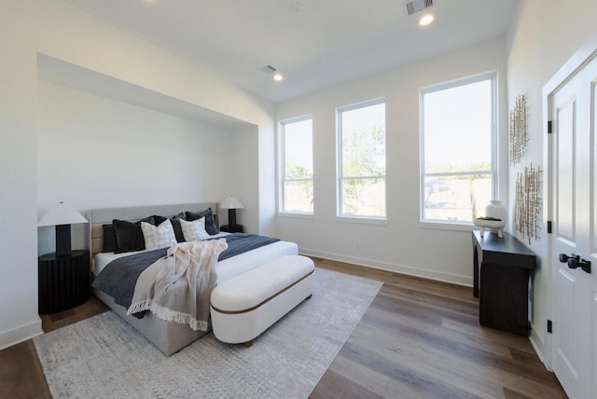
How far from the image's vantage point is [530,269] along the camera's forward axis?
6.73ft

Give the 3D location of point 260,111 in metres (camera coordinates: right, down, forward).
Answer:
(-0.78, -1.83, 4.74)

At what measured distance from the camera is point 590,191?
49.1 inches

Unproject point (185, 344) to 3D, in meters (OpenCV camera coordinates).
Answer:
(-1.00, 1.28, 2.01)

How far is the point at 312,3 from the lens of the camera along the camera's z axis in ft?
7.94

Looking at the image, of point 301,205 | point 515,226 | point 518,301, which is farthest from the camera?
point 301,205

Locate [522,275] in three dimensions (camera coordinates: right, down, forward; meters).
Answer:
(2.05, 0.69, 2.09)

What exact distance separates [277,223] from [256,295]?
3.19m

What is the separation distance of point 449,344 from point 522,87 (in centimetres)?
260

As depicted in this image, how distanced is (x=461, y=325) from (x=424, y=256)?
1346 millimetres

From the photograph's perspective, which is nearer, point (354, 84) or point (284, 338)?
point (284, 338)

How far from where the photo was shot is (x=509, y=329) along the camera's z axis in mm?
2158

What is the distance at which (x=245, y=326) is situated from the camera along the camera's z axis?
6.40ft

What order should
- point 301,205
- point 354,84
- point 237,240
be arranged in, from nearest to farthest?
point 237,240 < point 354,84 < point 301,205

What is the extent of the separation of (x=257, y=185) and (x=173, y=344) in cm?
324

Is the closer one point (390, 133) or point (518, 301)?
point (518, 301)

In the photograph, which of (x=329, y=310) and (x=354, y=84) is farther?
(x=354, y=84)

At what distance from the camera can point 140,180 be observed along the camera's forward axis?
3754mm

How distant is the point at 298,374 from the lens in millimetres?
1710

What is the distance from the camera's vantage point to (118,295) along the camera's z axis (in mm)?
2203

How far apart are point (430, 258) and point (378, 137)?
2137 mm

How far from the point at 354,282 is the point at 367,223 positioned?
1129 mm

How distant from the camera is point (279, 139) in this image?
5113 mm
